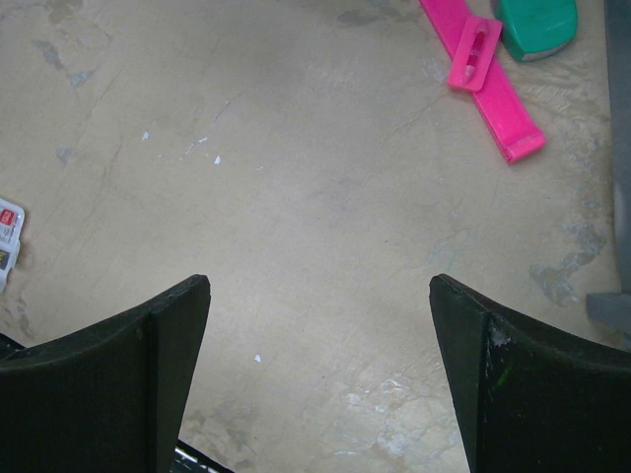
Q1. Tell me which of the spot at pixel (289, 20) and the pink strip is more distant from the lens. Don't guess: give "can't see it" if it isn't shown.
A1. The spot at pixel (289, 20)

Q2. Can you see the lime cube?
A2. No

